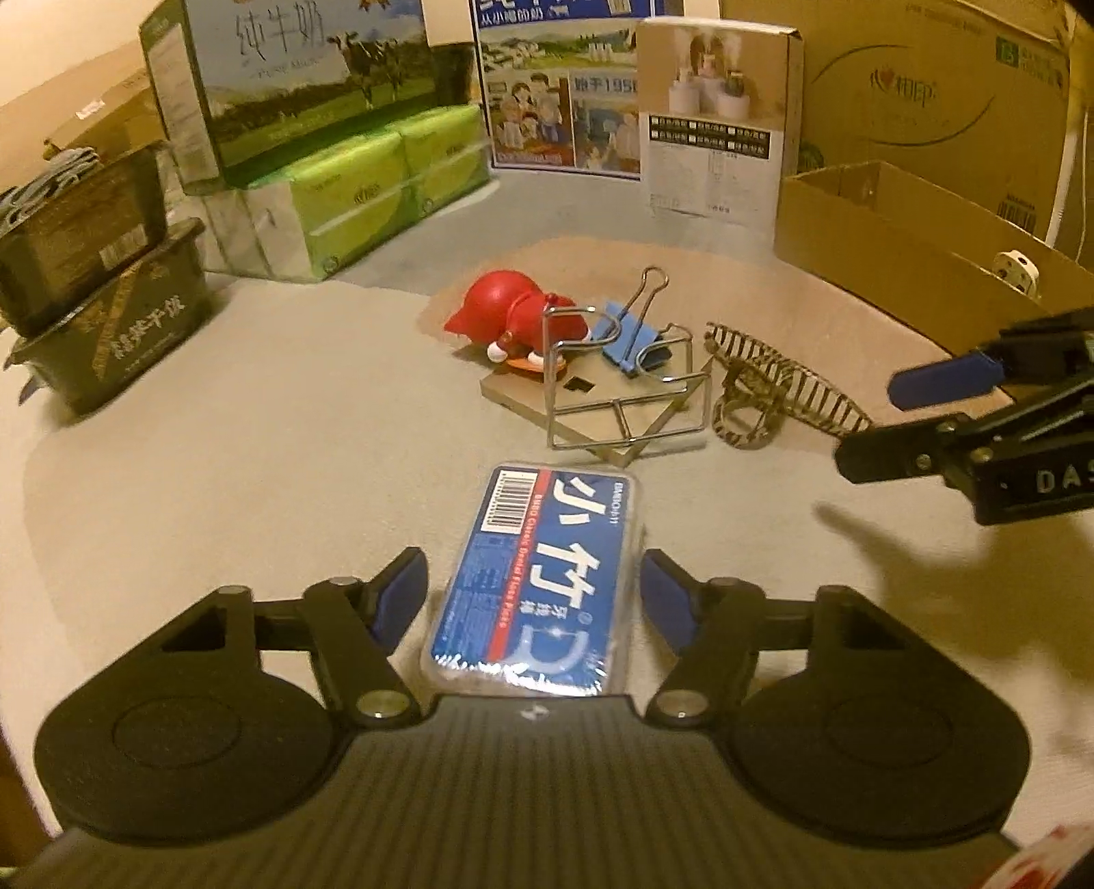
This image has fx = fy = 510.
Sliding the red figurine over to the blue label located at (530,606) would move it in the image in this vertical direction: down.
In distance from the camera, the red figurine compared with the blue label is farther.
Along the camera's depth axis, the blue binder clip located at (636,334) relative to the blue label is farther.
